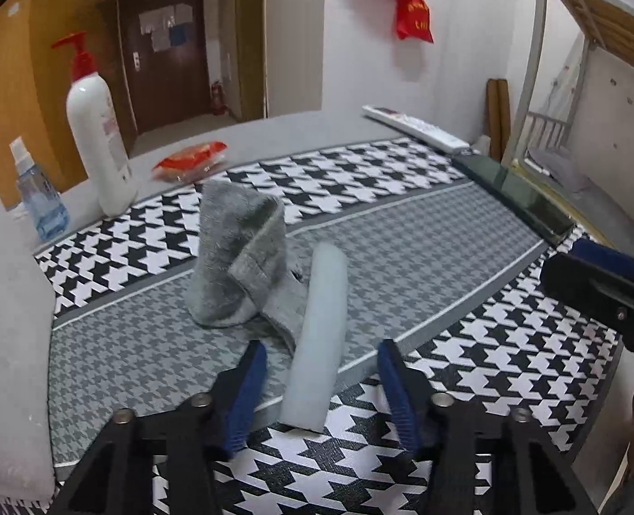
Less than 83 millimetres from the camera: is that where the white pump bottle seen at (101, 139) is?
No.

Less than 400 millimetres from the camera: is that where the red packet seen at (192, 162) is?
Yes.

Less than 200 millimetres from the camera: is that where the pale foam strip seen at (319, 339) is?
Yes.

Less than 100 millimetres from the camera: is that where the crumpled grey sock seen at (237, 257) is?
No.

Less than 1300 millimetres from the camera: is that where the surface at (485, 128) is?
No.

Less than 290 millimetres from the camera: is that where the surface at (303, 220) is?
Yes.

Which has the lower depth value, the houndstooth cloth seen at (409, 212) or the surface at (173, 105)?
houndstooth cloth seen at (409, 212)

